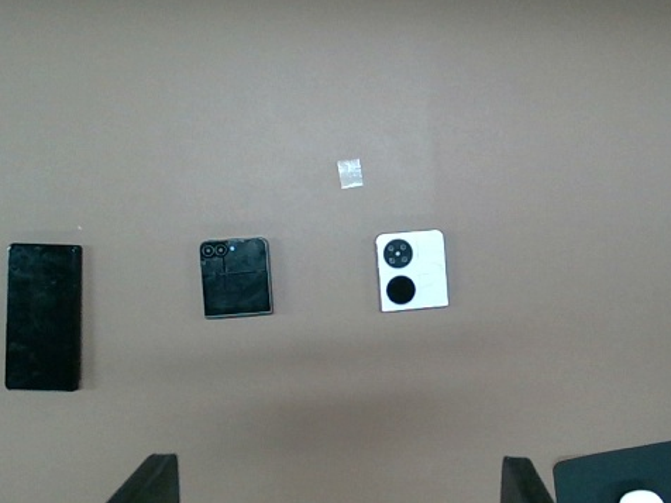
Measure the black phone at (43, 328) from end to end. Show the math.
Actual size ~ 15.6 cm
Edges: (42, 390), (46, 243)
Apparent size = sqrt((46 - 42)**2 + (390 - 243)**2) = 147 px
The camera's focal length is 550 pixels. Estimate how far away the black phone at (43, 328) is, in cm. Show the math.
Depth = focal length * actual size / apparent size = 550 * 15.6 / 147 = 58.4 cm
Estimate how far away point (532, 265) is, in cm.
61.8
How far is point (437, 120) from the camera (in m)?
0.601
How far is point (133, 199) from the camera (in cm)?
58.3
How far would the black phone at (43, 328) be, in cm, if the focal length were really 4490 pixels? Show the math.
Depth = focal length * actual size / apparent size = 4490 * 15.6 / 147 = 476.5 cm
